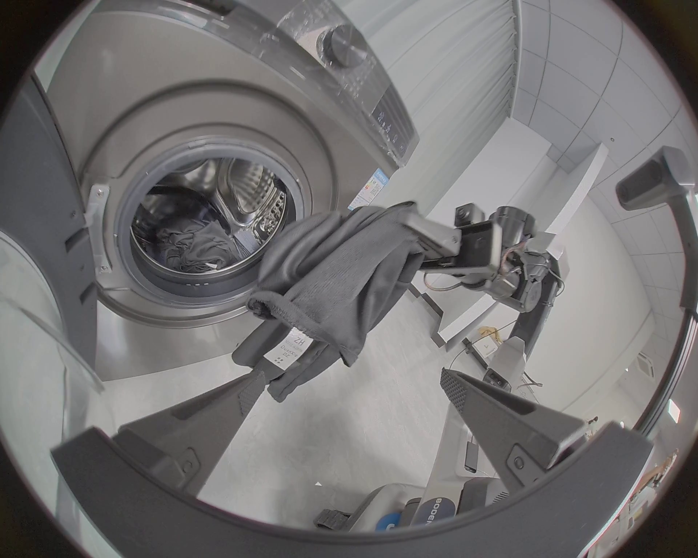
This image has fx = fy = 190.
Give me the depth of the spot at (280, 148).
The distance between the camera and the spot at (280, 148) comes out to 22 cm.
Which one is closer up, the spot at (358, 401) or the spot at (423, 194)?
Of the spot at (358, 401) and the spot at (423, 194), the lower depth value goes to the spot at (358, 401).
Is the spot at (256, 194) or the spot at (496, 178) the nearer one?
The nearer to the camera, of the spot at (256, 194) and the spot at (496, 178), is the spot at (256, 194).
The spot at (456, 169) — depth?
The spot at (456, 169) sits 184 cm from the camera.
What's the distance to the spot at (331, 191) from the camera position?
In camera coordinates, the spot at (331, 191) has a depth of 34 cm.
